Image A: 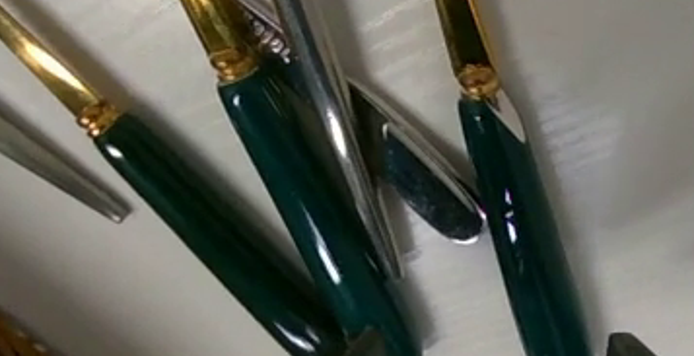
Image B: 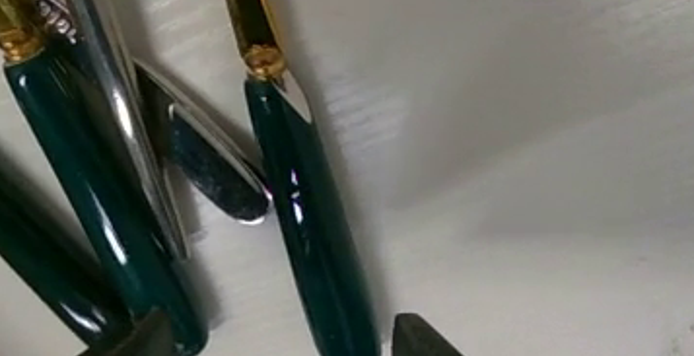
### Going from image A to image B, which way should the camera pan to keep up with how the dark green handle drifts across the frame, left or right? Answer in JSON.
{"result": "left"}

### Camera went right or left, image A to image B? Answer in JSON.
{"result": "right"}

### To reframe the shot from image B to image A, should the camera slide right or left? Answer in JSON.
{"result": "left"}

